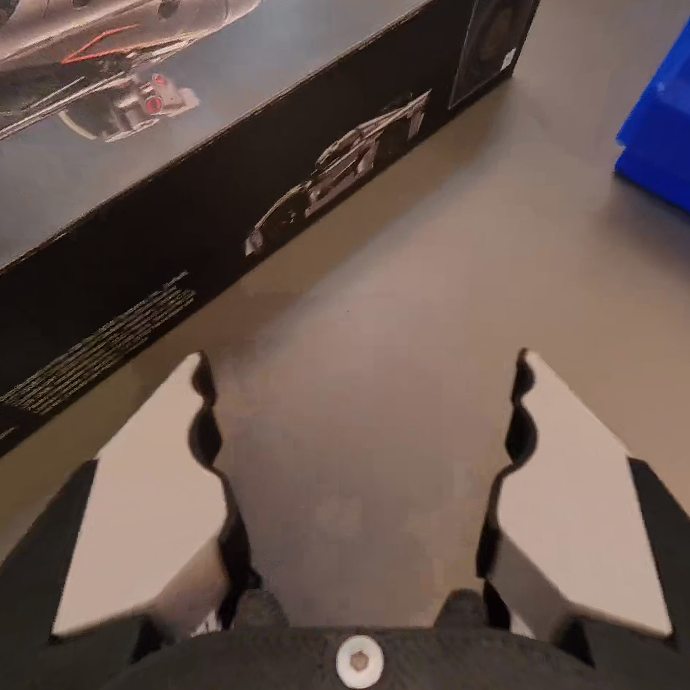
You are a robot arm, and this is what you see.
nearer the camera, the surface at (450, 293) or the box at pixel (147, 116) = box at pixel (147, 116)
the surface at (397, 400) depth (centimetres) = 17.1
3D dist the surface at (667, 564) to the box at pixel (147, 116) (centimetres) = 17.5
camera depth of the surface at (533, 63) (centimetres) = 25.4
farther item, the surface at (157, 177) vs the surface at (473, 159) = surface at (473, 159)
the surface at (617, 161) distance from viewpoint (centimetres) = 21.3
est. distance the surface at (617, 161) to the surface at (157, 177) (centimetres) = 22.1
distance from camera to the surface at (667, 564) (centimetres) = 5.9
